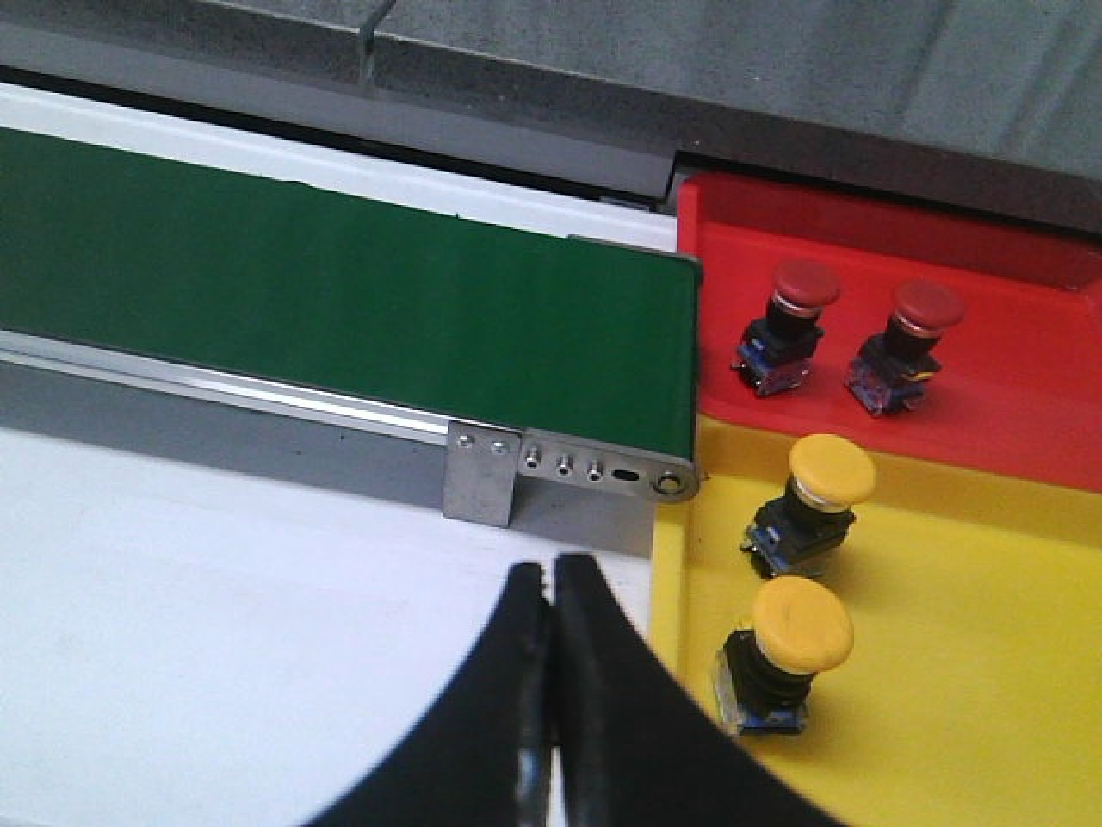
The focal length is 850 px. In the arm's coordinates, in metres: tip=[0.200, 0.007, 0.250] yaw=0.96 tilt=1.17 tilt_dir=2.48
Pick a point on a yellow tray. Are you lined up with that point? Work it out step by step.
Yellow tray: pixel (958, 715)
Going straight down, the gripper lands: below the image
Offset right in the image ≈ 0.199 m
Offset up in the image ≈ 0.112 m
Image right, in the arm's axes = (cos(yaw), sin(yaw)) = (cos(0.96), sin(0.96)) = (0.574, 0.819)
Image up, in the arm's axes = (-sin(yaw), cos(yaw)) = (-0.819, 0.574)
Move = offset right * image right + offset up * image up = 0.199 * (0.574, 0.819) + 0.112 * (-0.819, 0.574) = (0.022, 0.227) m
Goal = tip + move = (0.200, 0.007) + (0.022, 0.227) = (0.222, 0.234) m
Length of the move = sqrt(0.022^2 + 0.227^2) = 0.228 m
Lined up (within 0.02 m)? 0.228 >= 0.02, so no
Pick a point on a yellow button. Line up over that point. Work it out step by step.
Yellow button: pixel (801, 624)
Going straight down, the gripper lands: below the image
Offset right in the image ≈ 0.105 m
Offset up in the image ≈ 0.105 m
Image right, in the arm's axes = (cos(yaw), sin(yaw)) = (cos(0.96), sin(0.96)) = (0.574, 0.819)
Image up, in the arm's axes = (-sin(yaw), cos(yaw)) = (-0.819, 0.574)
Move = offset right * image right + offset up * image up = 0.105 * (0.574, 0.819) + 0.105 * (-0.819, 0.574) = (-0.026, 0.146) m
Goal = tip + move = (0.200, 0.007) + (-0.026, 0.146) = (0.174, 0.153) m
Length of the move = sqrt((-0.026)^2 + 0.146^2) = 0.148 m
Lined up before moving (within 0.02 m)? 0.148 >= 0.02, so no
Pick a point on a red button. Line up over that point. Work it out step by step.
Red button: pixel (804, 283)
Going straight down, the gripper lands: below the image
Offset right in the image ≈ 0.152 m
Offset up in the image ≈ 0.311 m
Image right, in the arm's axes = (cos(yaw), sin(yaw)) = (cos(0.96), sin(0.96)) = (0.574, 0.819)
Image up, in the arm's axes = (-sin(yaw), cos(yaw)) = (-0.819, 0.574)
Move = offset right * image right + offset up * image up = 0.152 * (0.574, 0.819) + 0.311 * (-0.819, 0.574) = (-0.167, 0.303) m
Goal = tip + move = (0.200, 0.007) + (-0.167, 0.303) = (0.033, 0.310) m
Length of the move = sqrt((-0.167)^2 + 0.303^2) = 0.346 m
Lined up before moving (within 0.02 m)? 0.346 >= 0.02, so no
